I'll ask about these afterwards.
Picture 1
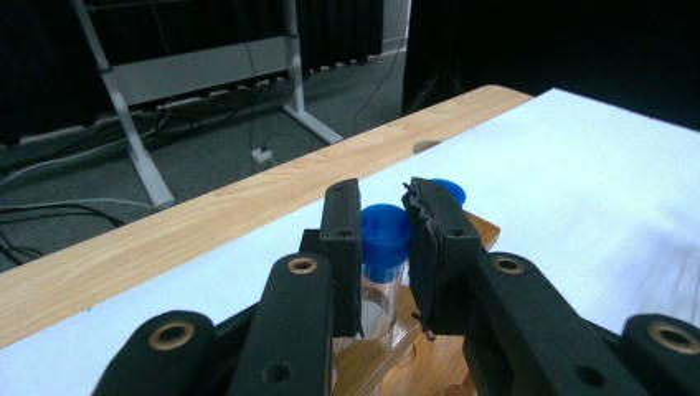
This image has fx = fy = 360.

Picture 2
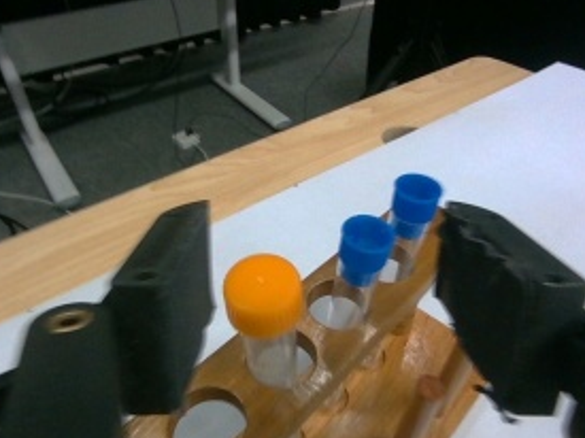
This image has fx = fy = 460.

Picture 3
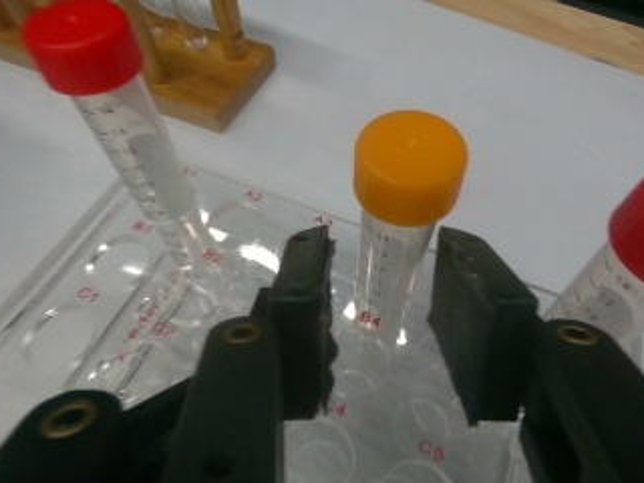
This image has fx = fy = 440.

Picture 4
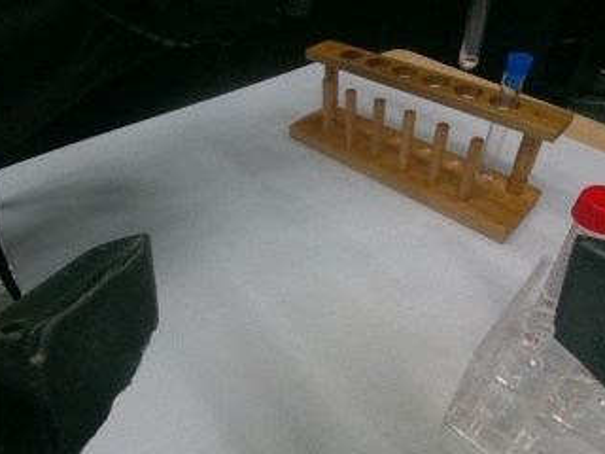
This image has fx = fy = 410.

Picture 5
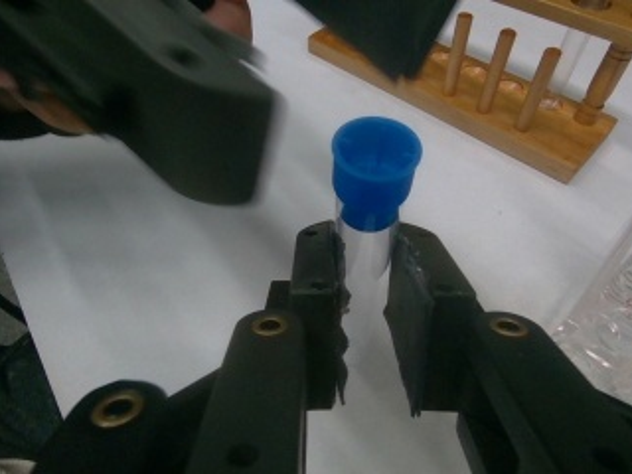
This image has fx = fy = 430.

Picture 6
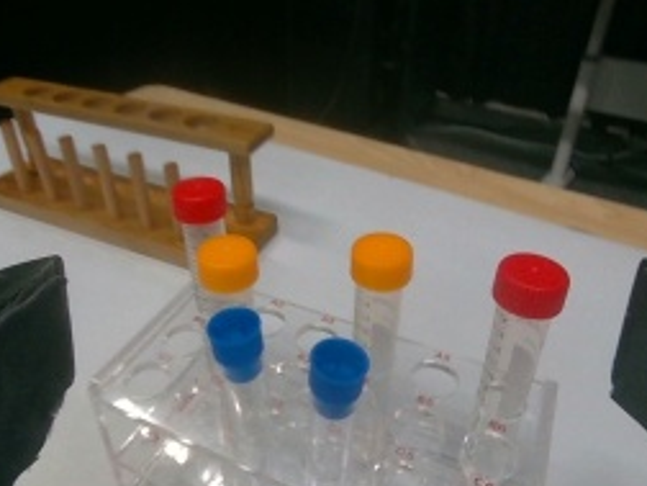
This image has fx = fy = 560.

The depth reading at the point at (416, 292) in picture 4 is 29 centimeters.
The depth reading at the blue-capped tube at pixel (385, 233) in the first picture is 9 centimeters.
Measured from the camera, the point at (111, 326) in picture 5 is 23 centimeters away.
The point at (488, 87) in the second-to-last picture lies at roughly 28 centimeters from the camera.
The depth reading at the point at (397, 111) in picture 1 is 186 centimeters.
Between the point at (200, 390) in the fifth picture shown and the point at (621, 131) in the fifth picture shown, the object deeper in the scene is the point at (621, 131) in the fifth picture shown.
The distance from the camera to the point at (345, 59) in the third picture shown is 29 centimeters.
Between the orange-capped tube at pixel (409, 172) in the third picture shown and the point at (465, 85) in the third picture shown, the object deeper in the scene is the point at (465, 85) in the third picture shown.
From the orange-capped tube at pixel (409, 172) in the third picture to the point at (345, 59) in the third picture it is 24 centimeters.
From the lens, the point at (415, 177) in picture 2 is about 16 centimeters away.
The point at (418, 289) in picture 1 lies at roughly 9 centimeters from the camera.
